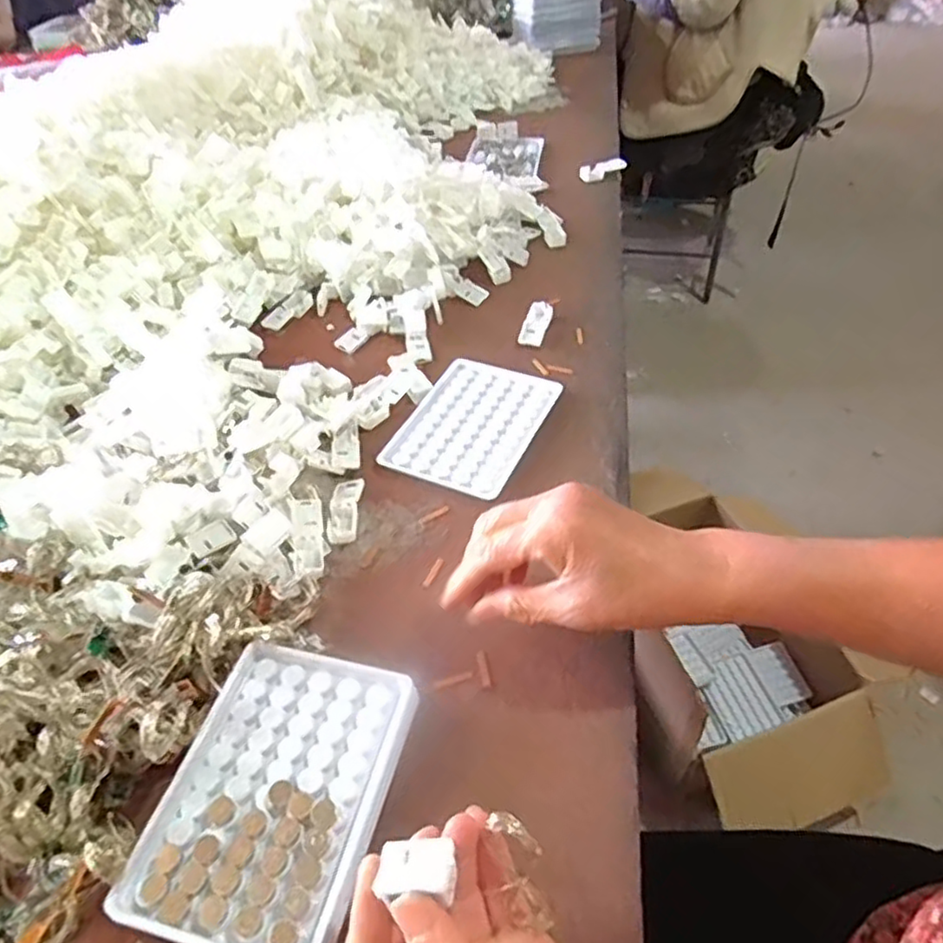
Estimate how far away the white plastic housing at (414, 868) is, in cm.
24.1
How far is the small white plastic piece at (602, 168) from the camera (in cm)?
81.5
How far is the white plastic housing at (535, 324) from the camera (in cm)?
59.6
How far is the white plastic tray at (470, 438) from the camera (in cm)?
50.8
